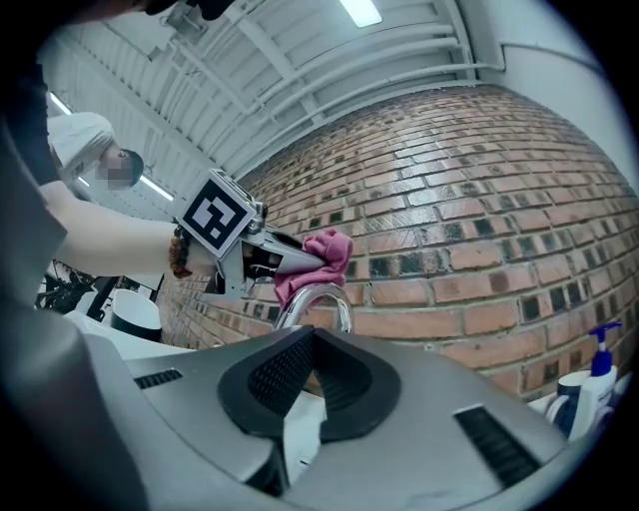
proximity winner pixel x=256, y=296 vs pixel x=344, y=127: pixel x=256, y=296
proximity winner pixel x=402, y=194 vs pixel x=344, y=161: pixel x=402, y=194
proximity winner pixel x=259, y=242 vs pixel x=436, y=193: pixel x=259, y=242
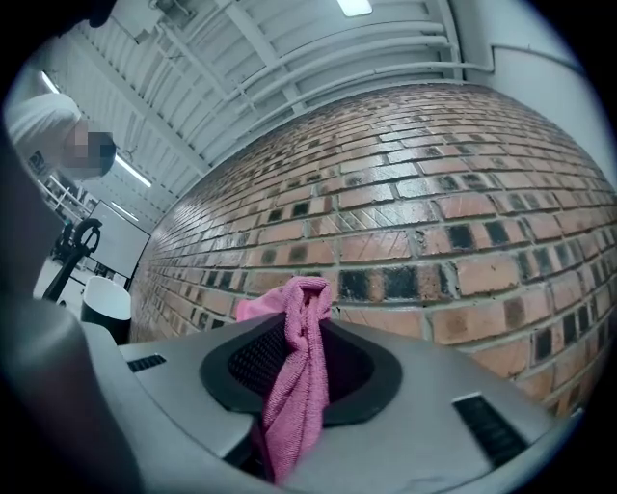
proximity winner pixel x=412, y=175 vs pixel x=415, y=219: pixel x=415, y=219
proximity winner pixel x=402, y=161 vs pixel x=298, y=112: pixel x=402, y=161
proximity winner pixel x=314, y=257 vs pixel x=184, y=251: pixel x=314, y=257
